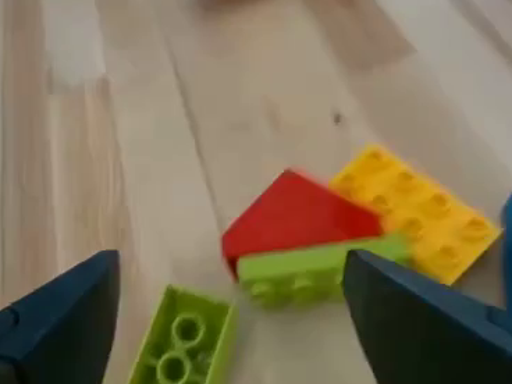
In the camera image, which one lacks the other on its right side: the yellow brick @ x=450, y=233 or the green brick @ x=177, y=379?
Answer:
the yellow brick
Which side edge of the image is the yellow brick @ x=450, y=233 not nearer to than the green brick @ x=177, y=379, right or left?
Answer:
left
